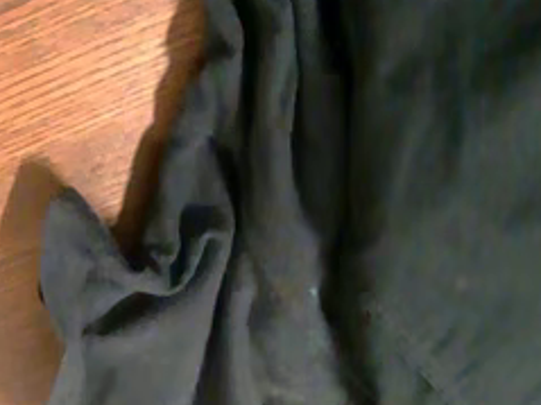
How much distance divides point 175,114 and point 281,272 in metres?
0.060

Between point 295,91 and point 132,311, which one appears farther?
point 132,311

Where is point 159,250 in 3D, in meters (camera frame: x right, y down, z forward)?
(-0.036, 0.015, 0.235)

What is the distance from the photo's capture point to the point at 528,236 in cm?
25.0

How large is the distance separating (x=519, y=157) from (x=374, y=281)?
5.5 centimetres

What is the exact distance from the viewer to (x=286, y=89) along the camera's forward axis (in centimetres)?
21.8

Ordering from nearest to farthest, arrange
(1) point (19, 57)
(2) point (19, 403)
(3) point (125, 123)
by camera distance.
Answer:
1. (1) point (19, 57)
2. (3) point (125, 123)
3. (2) point (19, 403)

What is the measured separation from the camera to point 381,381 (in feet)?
0.812

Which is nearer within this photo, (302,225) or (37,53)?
(37,53)

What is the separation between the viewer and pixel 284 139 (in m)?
0.224

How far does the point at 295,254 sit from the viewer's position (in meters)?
0.234

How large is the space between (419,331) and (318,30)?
10.0cm

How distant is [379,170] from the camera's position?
21.7cm

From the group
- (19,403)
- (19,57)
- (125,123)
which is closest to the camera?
(19,57)

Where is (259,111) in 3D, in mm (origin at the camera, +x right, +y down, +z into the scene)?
(-4, -27, 222)

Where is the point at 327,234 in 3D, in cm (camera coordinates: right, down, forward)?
(1.6, 1.0, 23.2)

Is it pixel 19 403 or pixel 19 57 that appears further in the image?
pixel 19 403

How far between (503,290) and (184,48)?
0.129 metres

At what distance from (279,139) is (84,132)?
0.195 feet

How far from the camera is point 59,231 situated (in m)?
0.226

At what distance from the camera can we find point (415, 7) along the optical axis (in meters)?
0.209

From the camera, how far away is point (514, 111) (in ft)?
0.749

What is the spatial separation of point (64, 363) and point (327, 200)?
10.0 centimetres
